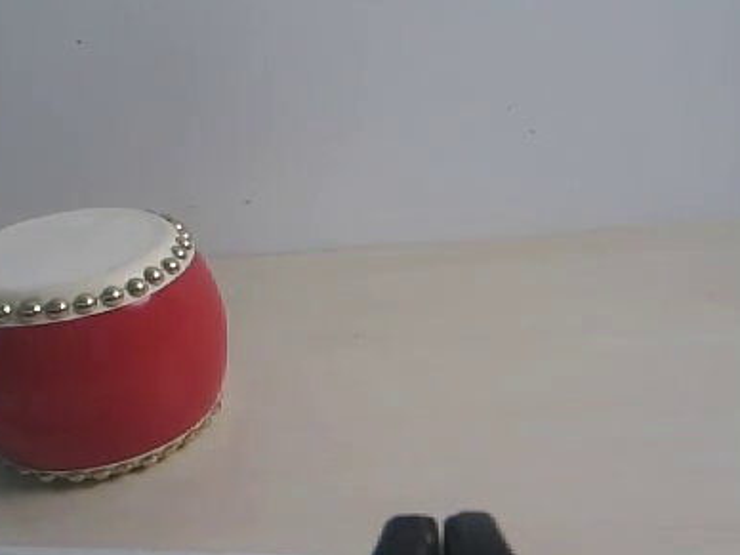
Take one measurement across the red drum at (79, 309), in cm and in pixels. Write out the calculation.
True size ≈ 13.8 cm
Endpoints: (71, 213), (95, 477)
Size in the image = √((95 - 71)² + (477 - 213)²) = 265 px
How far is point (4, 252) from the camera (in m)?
0.458
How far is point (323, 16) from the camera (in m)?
0.625
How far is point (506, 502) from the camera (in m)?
0.428
